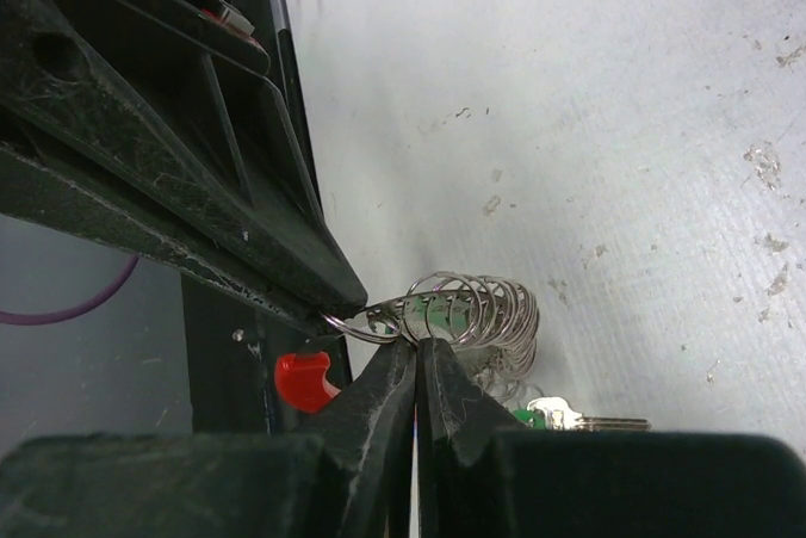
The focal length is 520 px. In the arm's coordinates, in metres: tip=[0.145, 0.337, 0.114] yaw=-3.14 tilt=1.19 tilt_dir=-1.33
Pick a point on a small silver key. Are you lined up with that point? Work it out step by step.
Small silver key: pixel (564, 412)
Spot straight below the gripper: (538, 376)
Gap right in the picture: about 0.012 m
Gap up in the picture: about -0.016 m
Picture right, in the arm's axes = (cos(yaw), sin(yaw)) = (cos(-3.14), sin(-3.14)) = (-1.000, -0.002)
Picture up, in the arm's axes = (-sin(yaw), cos(yaw)) = (0.002, -1.000)
Move = gap right * picture right + gap up * picture up = 0.012 * (-1.000, -0.002) + (-0.016) * (0.002, -1.000) = (-0.012, 0.016) m
Target = tip + move = (0.145, 0.337) + (-0.012, 0.016) = (0.133, 0.353) m
Distance to move = sqrt((-0.012)^2 + 0.016^2) = 0.02000 m
Lined up (within 0.02 m)? 0.02000 >= 0.02, so no
